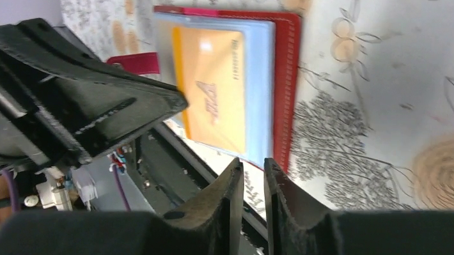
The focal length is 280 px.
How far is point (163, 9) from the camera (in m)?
0.224
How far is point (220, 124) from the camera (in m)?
0.196
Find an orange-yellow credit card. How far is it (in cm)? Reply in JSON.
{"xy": [208, 48], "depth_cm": 17.6}
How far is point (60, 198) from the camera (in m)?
1.147
